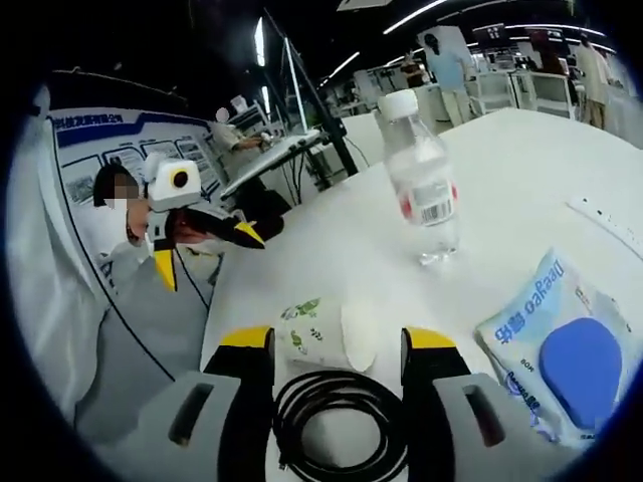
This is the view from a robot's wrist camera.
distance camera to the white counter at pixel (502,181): 0.257 m.
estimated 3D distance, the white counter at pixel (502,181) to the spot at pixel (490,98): 2.526 m.
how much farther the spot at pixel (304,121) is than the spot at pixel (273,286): 0.090 m.
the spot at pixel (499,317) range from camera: 0.117 m.
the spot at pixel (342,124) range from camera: 0.561 m.
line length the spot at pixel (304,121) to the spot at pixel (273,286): 0.332 m.
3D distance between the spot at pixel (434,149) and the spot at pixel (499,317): 0.142 m.
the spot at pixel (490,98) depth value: 1.568 m.
